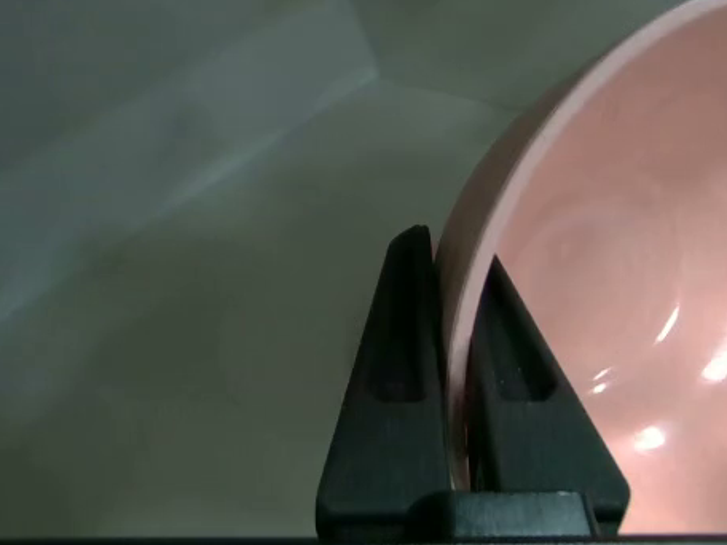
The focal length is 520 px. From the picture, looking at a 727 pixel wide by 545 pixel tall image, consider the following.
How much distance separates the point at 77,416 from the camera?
378 millimetres

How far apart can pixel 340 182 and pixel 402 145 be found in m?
0.074

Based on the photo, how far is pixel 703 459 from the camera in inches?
6.08

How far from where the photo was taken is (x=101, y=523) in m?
0.312

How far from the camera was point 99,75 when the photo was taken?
0.440 meters

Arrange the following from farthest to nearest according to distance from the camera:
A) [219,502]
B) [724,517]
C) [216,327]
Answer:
[216,327] → [219,502] → [724,517]

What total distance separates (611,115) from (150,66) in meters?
0.435

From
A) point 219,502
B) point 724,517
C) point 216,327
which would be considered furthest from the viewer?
point 216,327

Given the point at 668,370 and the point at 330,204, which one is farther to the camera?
the point at 330,204

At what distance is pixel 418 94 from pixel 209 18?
0.221 m

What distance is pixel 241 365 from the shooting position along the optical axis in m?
0.370

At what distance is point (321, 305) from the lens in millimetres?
391

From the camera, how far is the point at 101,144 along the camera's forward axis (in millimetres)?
465

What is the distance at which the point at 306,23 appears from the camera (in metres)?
0.531

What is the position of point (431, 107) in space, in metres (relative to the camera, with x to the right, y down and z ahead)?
(0.072, -0.172, 0.542)

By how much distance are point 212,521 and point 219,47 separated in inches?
15.44

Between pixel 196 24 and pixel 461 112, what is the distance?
253mm

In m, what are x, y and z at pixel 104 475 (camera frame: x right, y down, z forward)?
(-0.162, 0.128, 0.337)

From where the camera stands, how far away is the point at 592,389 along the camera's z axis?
0.161 m

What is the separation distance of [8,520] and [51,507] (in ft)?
0.087

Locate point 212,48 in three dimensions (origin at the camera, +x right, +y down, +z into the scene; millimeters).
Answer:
(-133, -200, 478)

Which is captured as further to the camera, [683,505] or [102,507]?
[102,507]

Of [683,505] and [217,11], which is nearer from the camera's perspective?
[683,505]
